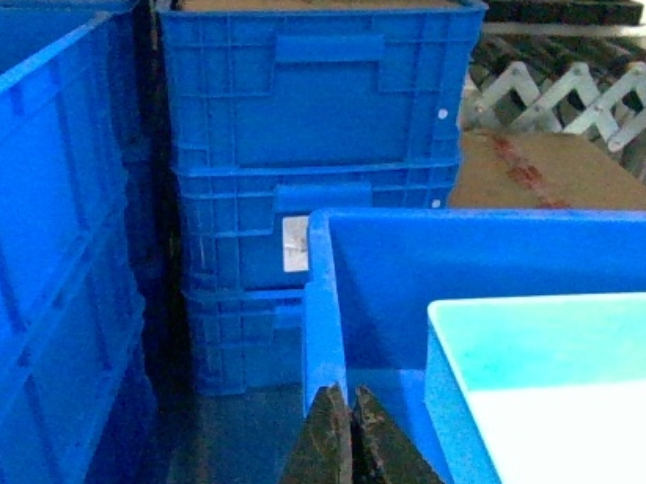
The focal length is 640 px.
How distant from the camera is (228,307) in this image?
74.8 cm

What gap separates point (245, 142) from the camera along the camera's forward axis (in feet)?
2.14

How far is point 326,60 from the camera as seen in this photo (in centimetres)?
61.4

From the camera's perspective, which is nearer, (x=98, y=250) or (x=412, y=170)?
(x=98, y=250)

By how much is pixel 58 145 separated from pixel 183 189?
196mm

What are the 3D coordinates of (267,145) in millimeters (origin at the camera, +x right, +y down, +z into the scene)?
(-58, -99, 657)

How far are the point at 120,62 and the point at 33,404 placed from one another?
0.35m

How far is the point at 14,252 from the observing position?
40.3 cm

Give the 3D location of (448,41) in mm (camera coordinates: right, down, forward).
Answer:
(122, -197, 644)

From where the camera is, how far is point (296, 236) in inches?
27.93

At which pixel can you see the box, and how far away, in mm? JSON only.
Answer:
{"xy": [618, 414], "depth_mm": 580}

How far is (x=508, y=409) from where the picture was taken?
0.57m

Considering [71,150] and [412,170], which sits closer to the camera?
[71,150]

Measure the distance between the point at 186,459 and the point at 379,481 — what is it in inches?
28.03

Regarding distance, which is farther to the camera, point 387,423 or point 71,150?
point 71,150

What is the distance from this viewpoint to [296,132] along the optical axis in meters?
0.66

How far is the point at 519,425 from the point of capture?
560mm

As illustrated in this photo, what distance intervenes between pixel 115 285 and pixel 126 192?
0.347 feet
